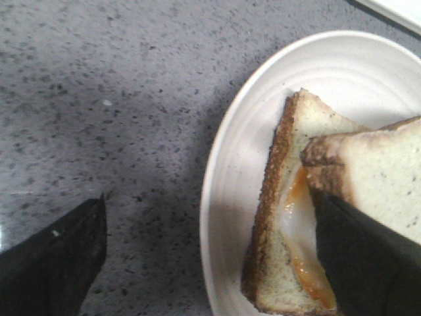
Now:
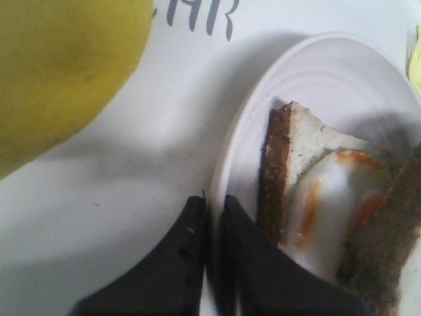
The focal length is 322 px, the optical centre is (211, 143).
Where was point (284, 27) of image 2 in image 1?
out of view
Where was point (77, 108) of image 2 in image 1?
out of view
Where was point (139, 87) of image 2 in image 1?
out of view
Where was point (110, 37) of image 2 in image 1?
out of view
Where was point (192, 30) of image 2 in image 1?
out of view
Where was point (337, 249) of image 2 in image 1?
out of view
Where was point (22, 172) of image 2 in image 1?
out of view
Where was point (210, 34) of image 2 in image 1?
out of view
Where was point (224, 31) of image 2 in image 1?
out of view
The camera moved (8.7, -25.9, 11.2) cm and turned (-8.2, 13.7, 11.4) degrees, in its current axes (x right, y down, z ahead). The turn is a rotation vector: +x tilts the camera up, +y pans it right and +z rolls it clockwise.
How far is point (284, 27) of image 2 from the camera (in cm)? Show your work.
In image 1: out of view, so can't triangulate
Depth by eye ≈ 19.4 cm
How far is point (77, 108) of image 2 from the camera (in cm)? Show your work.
In image 1: out of view, so can't triangulate
Depth by eye ≈ 7.6 cm
